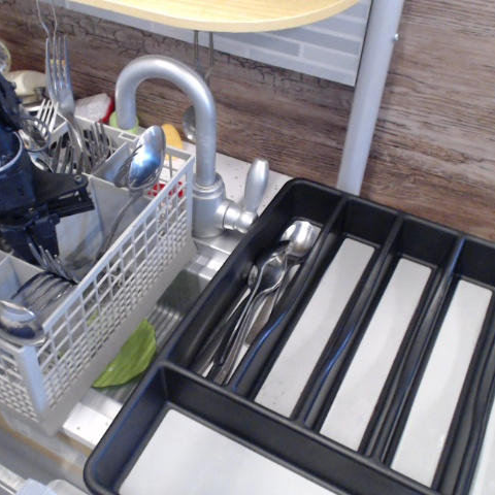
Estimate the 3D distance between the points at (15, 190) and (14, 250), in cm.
6.0
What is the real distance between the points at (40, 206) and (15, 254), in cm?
4.7
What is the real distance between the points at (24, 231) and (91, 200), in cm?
6.1
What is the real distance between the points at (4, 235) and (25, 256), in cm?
3.0
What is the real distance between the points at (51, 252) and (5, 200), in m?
0.065
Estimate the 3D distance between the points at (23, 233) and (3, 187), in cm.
6.2
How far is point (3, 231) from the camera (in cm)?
44.6
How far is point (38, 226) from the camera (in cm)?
45.1
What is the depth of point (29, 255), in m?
0.475
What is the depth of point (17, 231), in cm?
45.0
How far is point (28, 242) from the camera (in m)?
0.480
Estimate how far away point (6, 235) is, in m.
0.450
